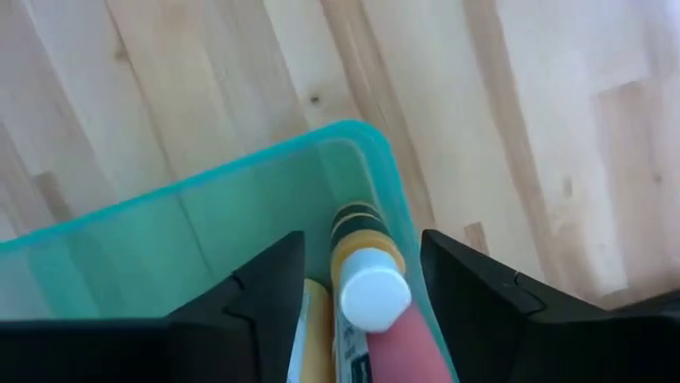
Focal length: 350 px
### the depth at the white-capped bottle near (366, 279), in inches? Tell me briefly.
That's 5.1 inches.

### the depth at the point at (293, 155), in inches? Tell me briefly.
That's 8.6 inches.

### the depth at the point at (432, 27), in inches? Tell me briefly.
That's 8.1 inches.

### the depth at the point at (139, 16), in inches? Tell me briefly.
That's 8.0 inches.

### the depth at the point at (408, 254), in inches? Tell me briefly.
That's 9.1 inches.

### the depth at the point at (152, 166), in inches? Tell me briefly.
That's 8.6 inches.

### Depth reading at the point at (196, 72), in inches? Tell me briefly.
It's roughly 8.2 inches from the lens.

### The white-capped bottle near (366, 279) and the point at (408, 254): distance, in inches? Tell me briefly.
4.2 inches

